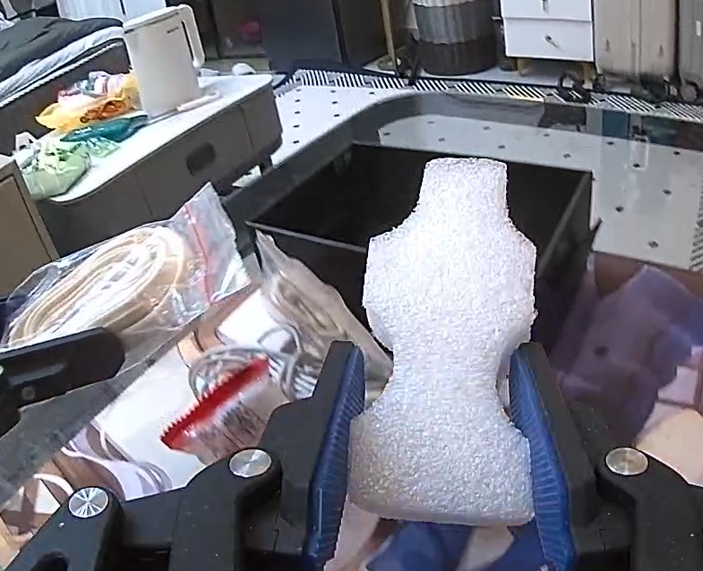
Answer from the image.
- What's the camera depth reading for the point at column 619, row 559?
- Roughly 6.0 centimeters
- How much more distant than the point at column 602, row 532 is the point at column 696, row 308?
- Roughly 23.2 centimeters
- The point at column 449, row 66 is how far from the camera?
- Roughly 200.1 centimeters
